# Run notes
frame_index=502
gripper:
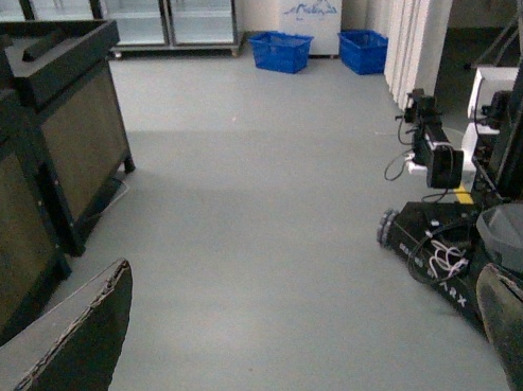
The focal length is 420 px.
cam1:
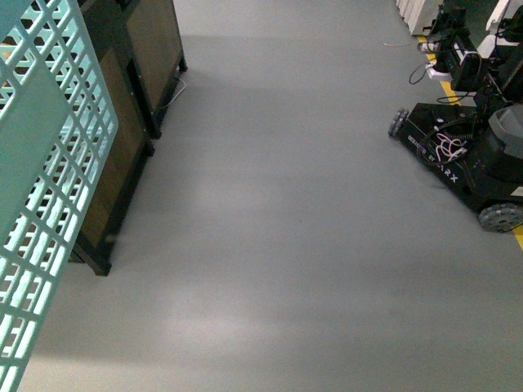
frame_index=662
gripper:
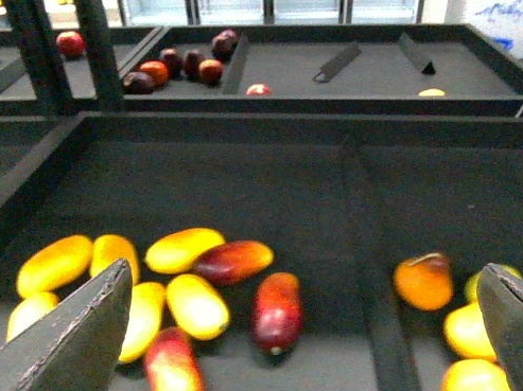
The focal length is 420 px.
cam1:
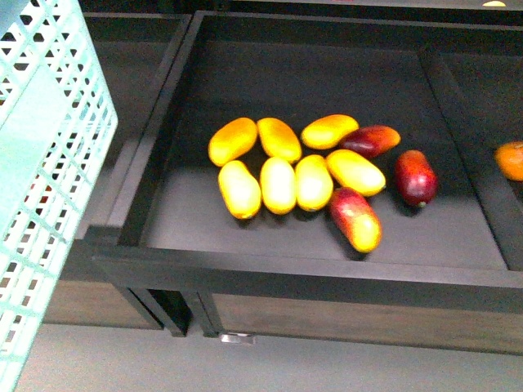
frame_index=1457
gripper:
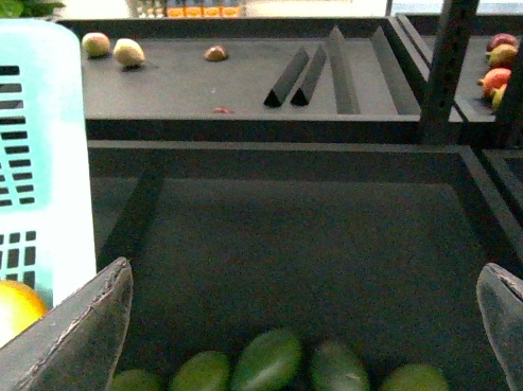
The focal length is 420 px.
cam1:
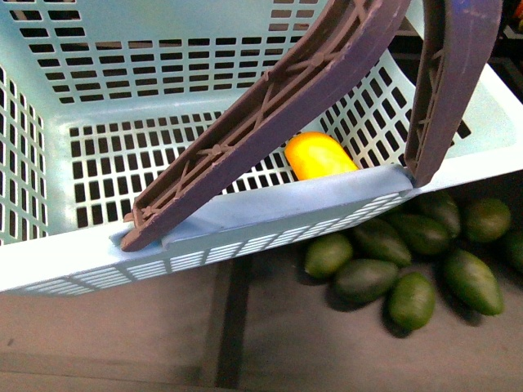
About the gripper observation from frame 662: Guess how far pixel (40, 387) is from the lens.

Roughly 6.8 centimetres.

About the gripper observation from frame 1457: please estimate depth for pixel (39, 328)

Roughly 7.6 centimetres.

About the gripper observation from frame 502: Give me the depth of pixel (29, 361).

Roughly 6.9 centimetres.

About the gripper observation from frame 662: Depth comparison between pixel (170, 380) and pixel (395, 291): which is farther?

Pixel (395, 291).

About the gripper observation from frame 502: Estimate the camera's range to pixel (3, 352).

Roughly 7.1 centimetres.

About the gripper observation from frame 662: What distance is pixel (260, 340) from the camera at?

Roughly 50.9 centimetres.

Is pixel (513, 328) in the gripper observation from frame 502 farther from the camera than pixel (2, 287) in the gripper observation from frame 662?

No.

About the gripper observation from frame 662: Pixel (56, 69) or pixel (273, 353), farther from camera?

Pixel (56, 69).

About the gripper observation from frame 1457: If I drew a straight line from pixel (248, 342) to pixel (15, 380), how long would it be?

Roughly 47.4 centimetres.

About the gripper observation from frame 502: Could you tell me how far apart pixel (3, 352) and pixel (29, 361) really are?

Roughly 0.6 centimetres.

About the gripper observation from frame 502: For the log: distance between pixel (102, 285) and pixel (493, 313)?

Roughly 8.5 centimetres.

